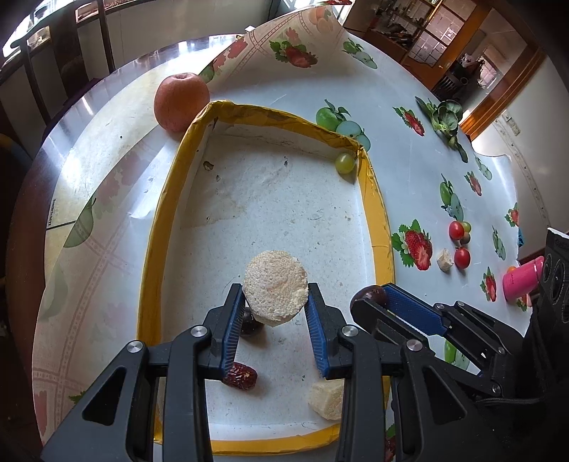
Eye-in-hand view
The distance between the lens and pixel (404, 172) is 29.0 centimeters.
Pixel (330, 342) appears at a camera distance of 7.3 centimeters.
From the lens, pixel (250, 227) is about 19.5 centimeters away.
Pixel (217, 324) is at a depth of 8.4 centimeters.
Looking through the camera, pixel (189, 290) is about 16.0 centimeters away.
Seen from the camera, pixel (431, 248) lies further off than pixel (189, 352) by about 18.8 centimeters.
